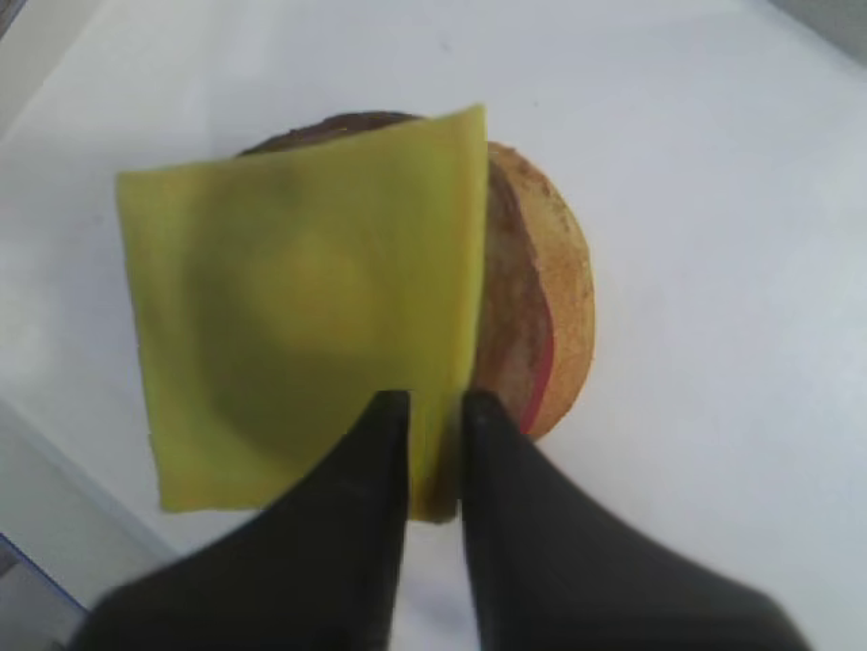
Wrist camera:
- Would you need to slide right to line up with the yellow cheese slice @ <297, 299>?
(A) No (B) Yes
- A
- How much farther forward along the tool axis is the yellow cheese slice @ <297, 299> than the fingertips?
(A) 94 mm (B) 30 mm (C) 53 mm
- B
